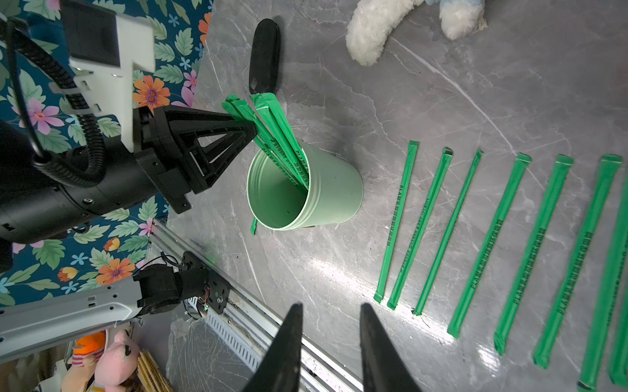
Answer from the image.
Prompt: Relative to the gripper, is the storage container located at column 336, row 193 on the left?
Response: No.

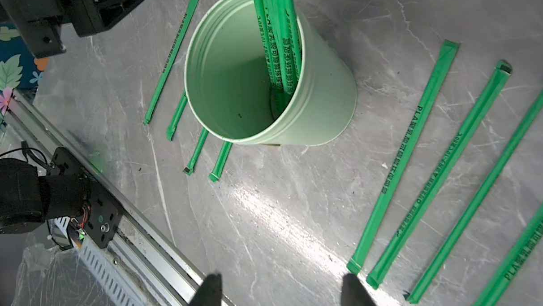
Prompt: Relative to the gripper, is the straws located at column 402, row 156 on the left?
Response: No.

